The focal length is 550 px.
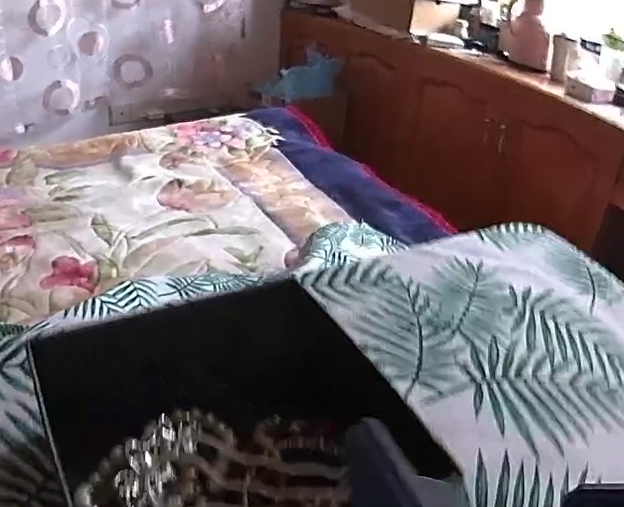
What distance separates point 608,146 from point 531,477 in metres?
1.20

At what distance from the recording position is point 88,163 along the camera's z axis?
45.55 inches

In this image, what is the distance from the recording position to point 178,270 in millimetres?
828

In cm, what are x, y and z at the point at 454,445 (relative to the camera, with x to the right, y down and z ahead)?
(7.6, 9.3, 25.7)

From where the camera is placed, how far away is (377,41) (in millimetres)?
1766

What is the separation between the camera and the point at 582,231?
1.31m

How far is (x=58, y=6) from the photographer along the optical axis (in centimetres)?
163.4

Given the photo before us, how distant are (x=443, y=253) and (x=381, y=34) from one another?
151.5 centimetres

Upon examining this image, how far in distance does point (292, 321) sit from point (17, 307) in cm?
59.8

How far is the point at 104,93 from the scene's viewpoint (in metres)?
1.89

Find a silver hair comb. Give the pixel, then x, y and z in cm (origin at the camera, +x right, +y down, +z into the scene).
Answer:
[169, 485], at (-5.2, 9.0, 19.2)

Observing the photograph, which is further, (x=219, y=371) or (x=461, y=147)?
(x=461, y=147)

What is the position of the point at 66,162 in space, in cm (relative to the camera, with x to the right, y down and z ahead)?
(-56.1, -22.1, 116.4)

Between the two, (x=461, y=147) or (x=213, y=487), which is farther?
(x=461, y=147)

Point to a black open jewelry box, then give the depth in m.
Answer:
(195, 339), 0.236 m

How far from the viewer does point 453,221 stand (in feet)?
5.53

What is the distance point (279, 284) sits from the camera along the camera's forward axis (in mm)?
253

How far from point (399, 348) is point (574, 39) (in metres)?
1.51

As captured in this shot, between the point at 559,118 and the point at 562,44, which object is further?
the point at 562,44
